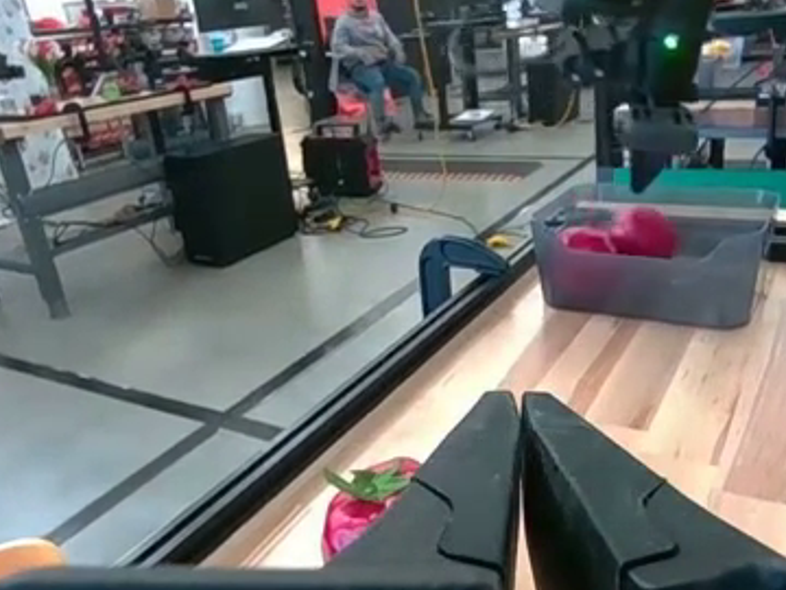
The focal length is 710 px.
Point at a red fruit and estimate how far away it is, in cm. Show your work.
Pixel: (640, 232)
Endpoints: (610, 232), (675, 232)
Apparent span = 675 - 610 = 65 px
Actual span: about 5.9 cm
Distance from the camera = focal length * actual span / apparent span = 710 * 5.9 / 65 = 64.4 cm
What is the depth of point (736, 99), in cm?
165.9
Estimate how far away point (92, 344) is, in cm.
292.8
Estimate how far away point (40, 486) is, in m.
2.010
